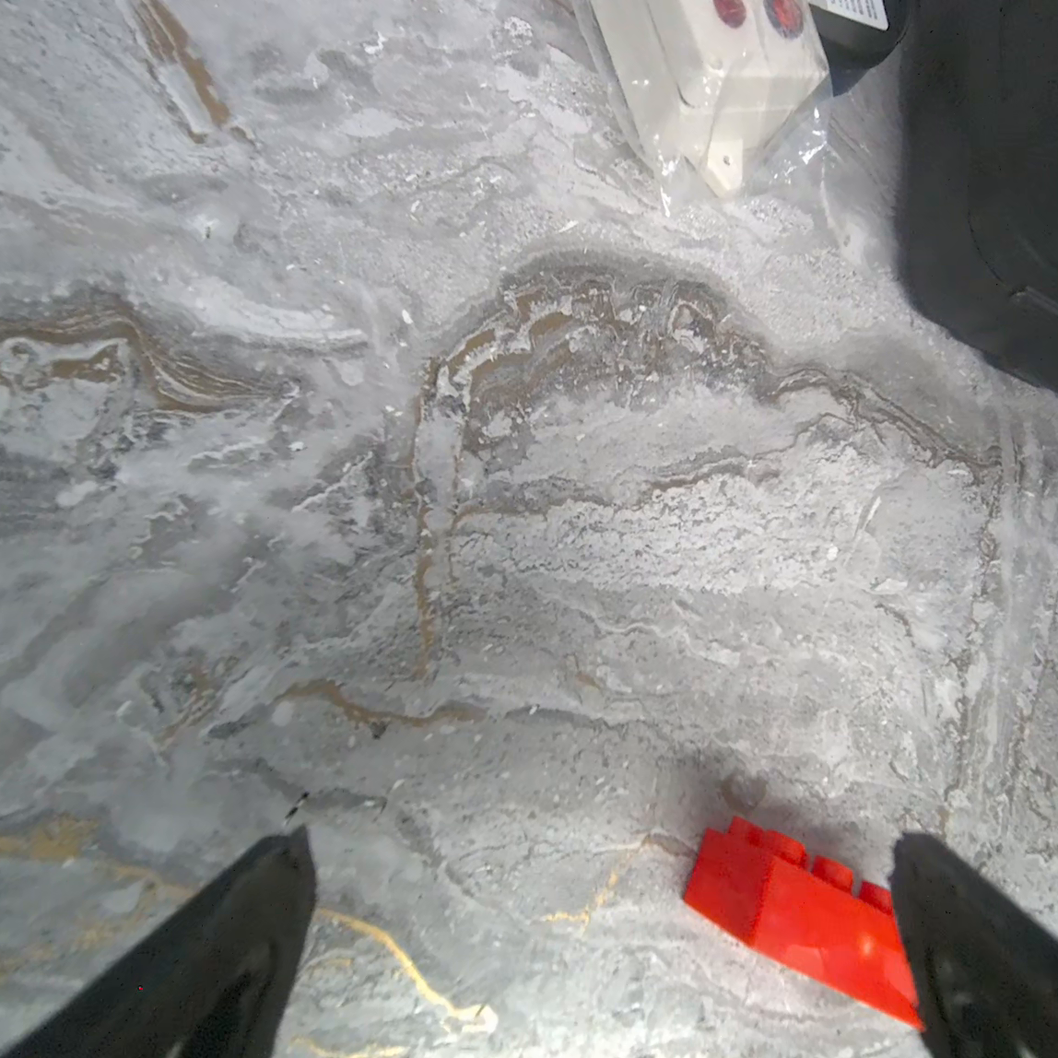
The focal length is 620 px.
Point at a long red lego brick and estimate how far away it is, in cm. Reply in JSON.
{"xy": [783, 904], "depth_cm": 14.4}
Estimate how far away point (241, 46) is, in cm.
16.9
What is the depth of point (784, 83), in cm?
19.4
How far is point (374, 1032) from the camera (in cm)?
13.6
